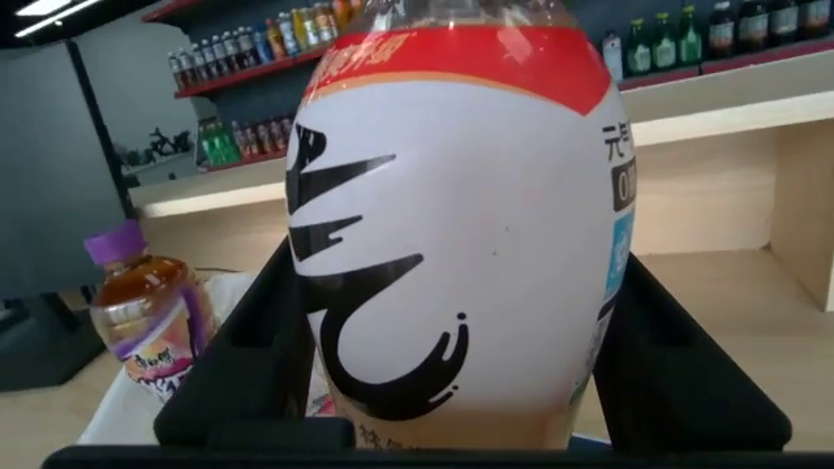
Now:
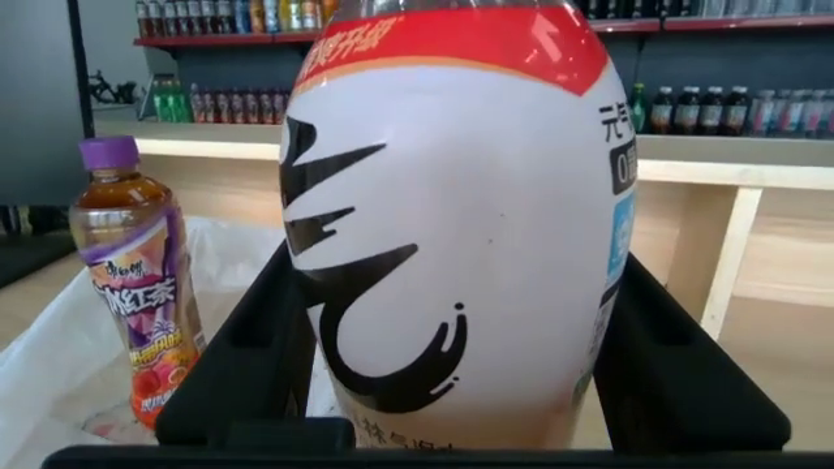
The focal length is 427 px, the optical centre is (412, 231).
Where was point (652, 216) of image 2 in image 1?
[733, 170]
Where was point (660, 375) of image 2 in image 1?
on the gripper
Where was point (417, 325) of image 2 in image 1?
moved
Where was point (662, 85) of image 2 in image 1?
[717, 2]
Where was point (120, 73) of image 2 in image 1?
[174, 125]
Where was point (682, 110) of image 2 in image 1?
[746, 23]
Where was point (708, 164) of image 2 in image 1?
[800, 100]
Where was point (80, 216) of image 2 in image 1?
[100, 314]
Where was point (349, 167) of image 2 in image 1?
moved
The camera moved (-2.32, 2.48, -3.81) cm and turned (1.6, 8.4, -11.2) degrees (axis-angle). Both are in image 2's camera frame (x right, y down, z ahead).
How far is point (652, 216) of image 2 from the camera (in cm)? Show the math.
Match in image 1: (733, 170)
Lens distortion: small
With the camera's turn undone = (733, 170) rotated by (-1.6, -8.4, 11.2) degrees = (648, 239)
Parallax in y = 239 - 216 = 23 px
Pixels from centre = 239 - 231 = 8 px
Depth = (focal length · move down - pixels from centre · move ahead) / parallax = (427 · 2.48 - 8 · (-3.81)) / 23 = (1058.96 - (-30.48)) / 23 = 1089.44 / 23 = 47.4 cm
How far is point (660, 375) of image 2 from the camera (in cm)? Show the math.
Match in image 1: it moves with the camera, so can't triangulate
Estimated depth ≈ 7.1 cm
